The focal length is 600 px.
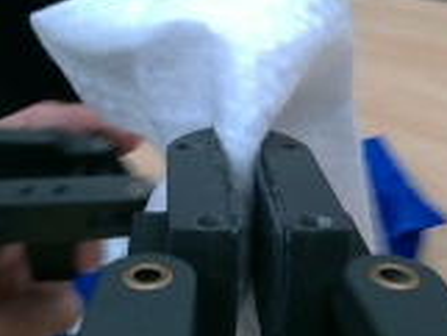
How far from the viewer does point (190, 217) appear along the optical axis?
8.0 centimetres

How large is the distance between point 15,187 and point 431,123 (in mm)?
325

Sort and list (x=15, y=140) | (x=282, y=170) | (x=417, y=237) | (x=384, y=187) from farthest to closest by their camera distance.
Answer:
(x=384, y=187)
(x=417, y=237)
(x=15, y=140)
(x=282, y=170)

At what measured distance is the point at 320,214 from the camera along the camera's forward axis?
8.1 cm

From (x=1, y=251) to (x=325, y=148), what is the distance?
105 millimetres

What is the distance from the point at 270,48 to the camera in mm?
110

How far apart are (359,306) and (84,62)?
107 millimetres

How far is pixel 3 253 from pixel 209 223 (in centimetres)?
12.4

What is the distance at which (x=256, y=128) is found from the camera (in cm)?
10.3

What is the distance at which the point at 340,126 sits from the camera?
14.3 centimetres

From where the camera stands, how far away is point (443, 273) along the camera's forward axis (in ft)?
1.02

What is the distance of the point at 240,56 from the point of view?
0.354ft

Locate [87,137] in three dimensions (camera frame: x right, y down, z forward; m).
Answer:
(-0.043, -0.010, 0.188)

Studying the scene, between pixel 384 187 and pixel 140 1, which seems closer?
pixel 140 1

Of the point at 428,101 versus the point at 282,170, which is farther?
the point at 428,101

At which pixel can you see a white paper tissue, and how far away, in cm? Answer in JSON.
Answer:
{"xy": [229, 62], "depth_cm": 10.9}

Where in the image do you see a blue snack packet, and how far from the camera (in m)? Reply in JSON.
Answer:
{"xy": [395, 190], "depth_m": 0.323}

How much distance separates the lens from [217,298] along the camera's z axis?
0.08 meters

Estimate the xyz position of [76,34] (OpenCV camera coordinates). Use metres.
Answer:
(-0.037, -0.034, 0.149)
